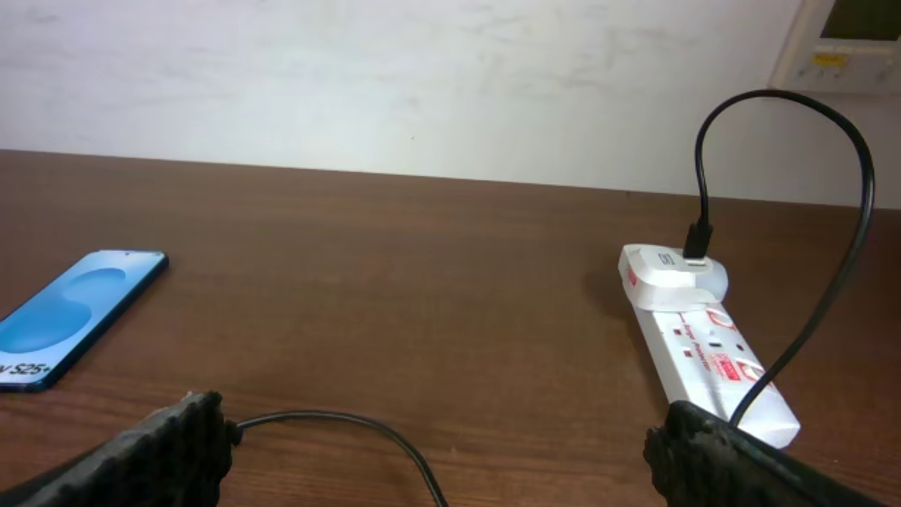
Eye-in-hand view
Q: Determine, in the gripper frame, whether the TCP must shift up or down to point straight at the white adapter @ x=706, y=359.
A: down
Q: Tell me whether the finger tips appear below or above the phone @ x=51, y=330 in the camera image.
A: below
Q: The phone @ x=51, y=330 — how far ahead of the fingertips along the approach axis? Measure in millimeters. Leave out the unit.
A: 201
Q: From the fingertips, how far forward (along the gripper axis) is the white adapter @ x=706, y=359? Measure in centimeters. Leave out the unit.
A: 17.6
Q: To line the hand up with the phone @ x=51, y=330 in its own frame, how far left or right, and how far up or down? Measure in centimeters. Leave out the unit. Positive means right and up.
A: -28.8, -11.7
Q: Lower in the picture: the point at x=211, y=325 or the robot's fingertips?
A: the robot's fingertips
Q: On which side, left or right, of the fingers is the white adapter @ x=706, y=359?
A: right
